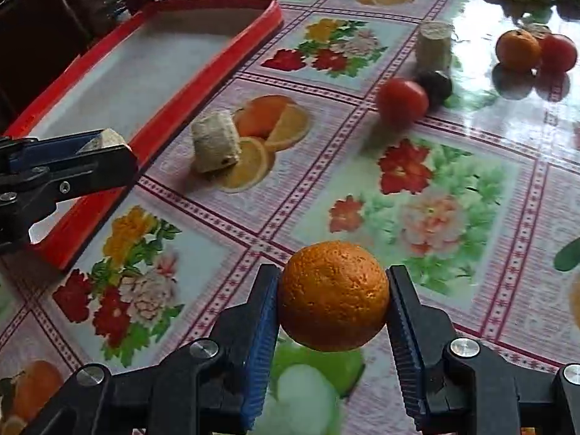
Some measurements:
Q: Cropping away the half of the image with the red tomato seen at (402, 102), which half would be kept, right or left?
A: left
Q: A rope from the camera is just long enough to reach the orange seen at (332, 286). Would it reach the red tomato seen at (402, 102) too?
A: no
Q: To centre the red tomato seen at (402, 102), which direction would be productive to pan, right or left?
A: right
